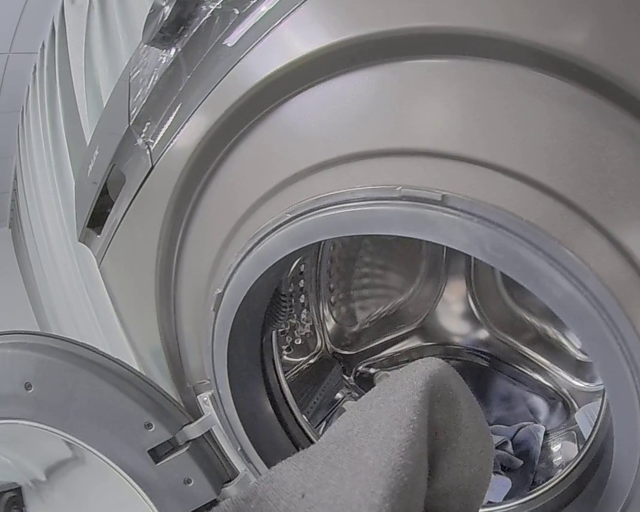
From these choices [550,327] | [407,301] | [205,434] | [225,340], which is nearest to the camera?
[225,340]

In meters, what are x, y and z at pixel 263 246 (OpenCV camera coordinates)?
(-0.034, -0.006, 0.191)

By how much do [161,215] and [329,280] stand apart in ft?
1.104

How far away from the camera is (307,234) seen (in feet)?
0.564

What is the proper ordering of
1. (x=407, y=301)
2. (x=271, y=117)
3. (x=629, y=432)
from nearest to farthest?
(x=629, y=432), (x=271, y=117), (x=407, y=301)

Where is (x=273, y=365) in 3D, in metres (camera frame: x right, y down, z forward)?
(-0.051, 0.114, 0.316)

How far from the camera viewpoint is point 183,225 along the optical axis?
0.240 metres

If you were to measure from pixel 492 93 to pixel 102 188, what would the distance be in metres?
0.325

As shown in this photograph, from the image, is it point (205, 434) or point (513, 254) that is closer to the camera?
point (513, 254)

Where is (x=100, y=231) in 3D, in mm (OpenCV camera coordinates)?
(-248, -38, 326)

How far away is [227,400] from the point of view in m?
0.256

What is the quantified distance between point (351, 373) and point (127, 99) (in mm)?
517

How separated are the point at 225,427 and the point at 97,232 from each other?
0.261m

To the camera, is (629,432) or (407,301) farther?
(407,301)

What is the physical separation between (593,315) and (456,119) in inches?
3.95

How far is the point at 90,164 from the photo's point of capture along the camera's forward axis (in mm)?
307

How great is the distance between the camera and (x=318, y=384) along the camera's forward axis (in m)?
0.462

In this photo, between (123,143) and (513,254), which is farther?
(123,143)

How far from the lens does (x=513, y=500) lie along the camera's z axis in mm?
195

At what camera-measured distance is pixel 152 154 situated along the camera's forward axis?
0.231m

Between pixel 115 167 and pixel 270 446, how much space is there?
301 mm

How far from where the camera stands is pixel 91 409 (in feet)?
0.779

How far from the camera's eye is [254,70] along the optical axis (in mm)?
167
